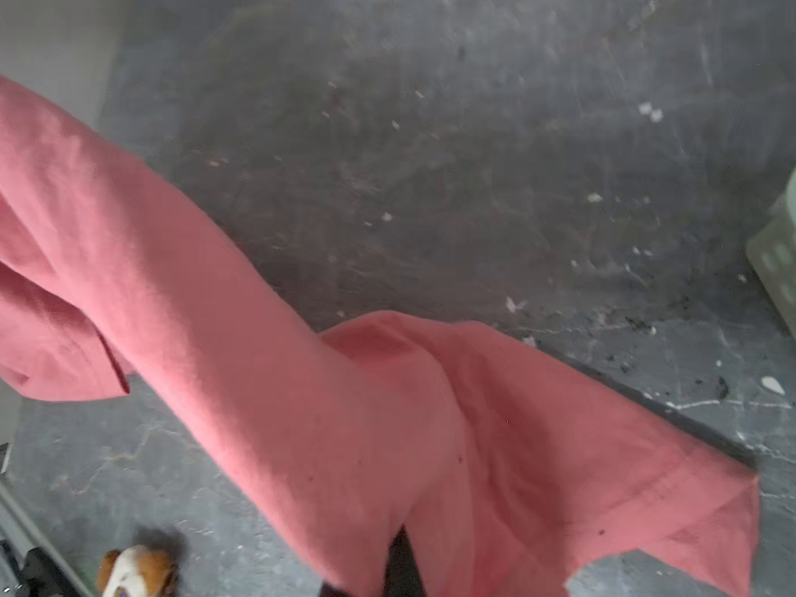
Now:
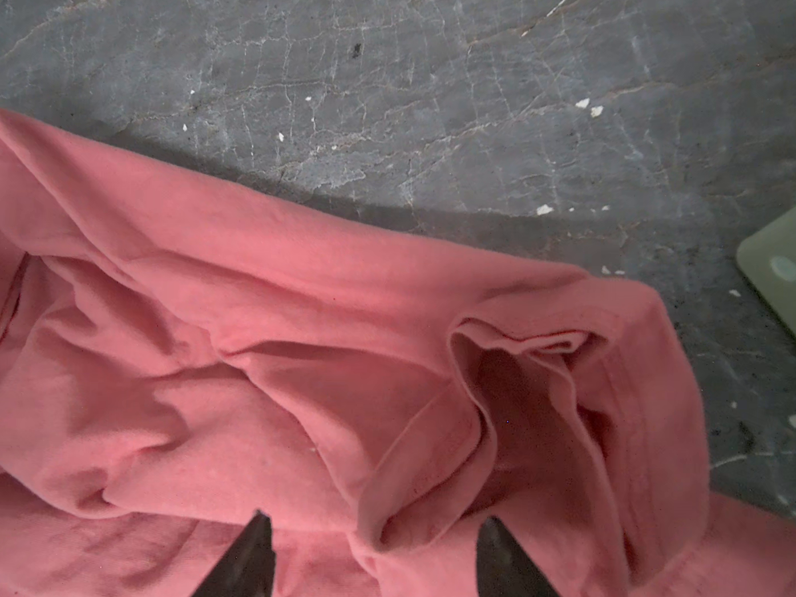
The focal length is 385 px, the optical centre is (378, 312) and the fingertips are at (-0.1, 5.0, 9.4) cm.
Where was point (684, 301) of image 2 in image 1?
[696, 281]
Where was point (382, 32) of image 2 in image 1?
[484, 38]
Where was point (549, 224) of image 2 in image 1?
[597, 209]
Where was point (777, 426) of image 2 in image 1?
[751, 383]
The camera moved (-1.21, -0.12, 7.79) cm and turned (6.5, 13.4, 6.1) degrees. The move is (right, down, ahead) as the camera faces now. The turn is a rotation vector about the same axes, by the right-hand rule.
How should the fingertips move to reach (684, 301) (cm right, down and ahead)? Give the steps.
Match in image 1: (696, 281)
Lens distortion: small
Without the rotation = (696, 281) rotated by (-6.5, -13.4, -6.1) degrees = (564, 302)
Shift in x = 564 - 684 = -120 px
Pixels from centre = 564 - 378 = 186 px
Depth = (focal length · move right - pixels from centre · move ahead) / shift = (385 · (-1.21) - 186 · 7.79) / (-120) = (-465.85 - 1448.94) / (-120) = -1914.79 / (-120) = 16.0 cm
Right of the camera = (x - centre x) · depth / focal length = (684 - 378) · 16.0 / 385 = 12.7 cm
Down from the camera = (y - centre y) · depth / focal length = (301 - 312) · 16.0 / 385 = -0.5 cm
From the fingertips = (right, down, depth) - fingertips = (12.7, -0.5, 16.0) - (-0.1, 5.0, 9.4) = (12.8, -5.5, 6.6) cm
Between the fingers? no
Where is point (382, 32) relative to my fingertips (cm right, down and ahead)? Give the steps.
Match in image 1: (484, 38)
Lens distortion: small
Without the rotation = (484, 38) rotated by (-6.5, -13.4, -6.1) degrees = (363, 101)
Shift in y = 101 - 32 = 69 px
Pixels from centre = 101 - 312 = -211 px
Depth = (focal length · move down - pixels from centre · move ahead) / shift = (385 · (-0.12) - (-211) · 7.79) / 69 = (-46.2 - (-1643.69)) / 69 = 1597.49 / 69 = 23.2 cm
Right of the camera ≈ 0.3 cm
Down from the camera ≈ -15.8 cm
From the fingertips = (right, down, depth) - fingertips = (0.3, -15.8, 23.2) - (-0.1, 5.0, 9.4) = (0.4, -20.8, 13.8) cm
Between the fingers? no
